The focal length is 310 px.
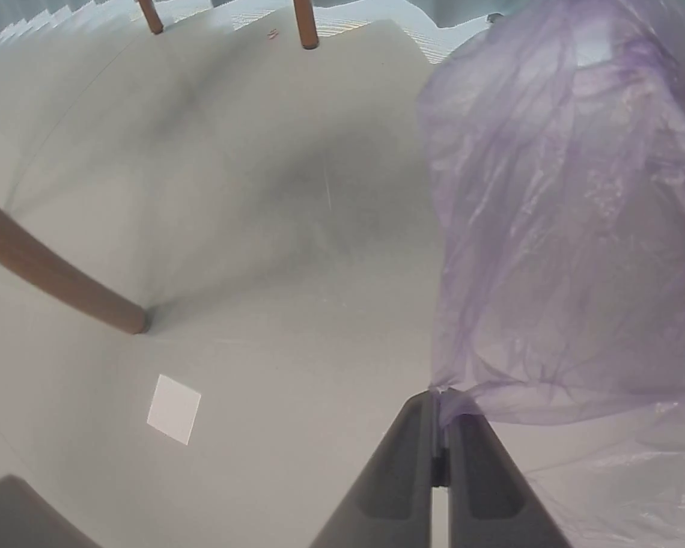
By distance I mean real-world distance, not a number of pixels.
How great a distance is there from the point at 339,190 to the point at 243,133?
0.152m

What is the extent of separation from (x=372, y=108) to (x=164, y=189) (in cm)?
26.7

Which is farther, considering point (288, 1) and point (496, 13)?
point (288, 1)

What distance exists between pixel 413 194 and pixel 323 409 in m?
0.224

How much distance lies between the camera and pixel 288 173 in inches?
13.33

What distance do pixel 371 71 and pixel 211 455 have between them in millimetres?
475

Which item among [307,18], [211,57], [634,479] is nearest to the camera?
[634,479]

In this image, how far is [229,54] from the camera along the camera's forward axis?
1.388 ft

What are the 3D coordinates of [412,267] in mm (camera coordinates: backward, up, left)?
(-291, 5, -65)

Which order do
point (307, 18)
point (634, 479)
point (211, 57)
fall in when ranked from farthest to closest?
point (211, 57)
point (307, 18)
point (634, 479)

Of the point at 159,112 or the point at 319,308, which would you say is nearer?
the point at 319,308

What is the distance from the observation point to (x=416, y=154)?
33.0 cm

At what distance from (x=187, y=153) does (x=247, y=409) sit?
0.970 feet

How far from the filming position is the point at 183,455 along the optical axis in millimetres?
263

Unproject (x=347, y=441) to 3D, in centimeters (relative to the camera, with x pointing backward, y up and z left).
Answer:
(-25.3, -14.0, 0.1)

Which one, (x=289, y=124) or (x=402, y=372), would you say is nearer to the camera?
(x=402, y=372)

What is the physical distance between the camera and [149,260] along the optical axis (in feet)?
1.070

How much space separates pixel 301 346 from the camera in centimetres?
28.2

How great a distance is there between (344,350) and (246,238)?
0.147 meters

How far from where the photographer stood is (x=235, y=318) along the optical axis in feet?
0.973

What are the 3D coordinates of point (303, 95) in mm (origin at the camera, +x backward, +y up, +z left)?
(-374, 226, 60)

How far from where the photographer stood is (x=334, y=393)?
0.266 m

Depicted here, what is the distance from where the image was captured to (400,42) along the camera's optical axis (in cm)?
39.7
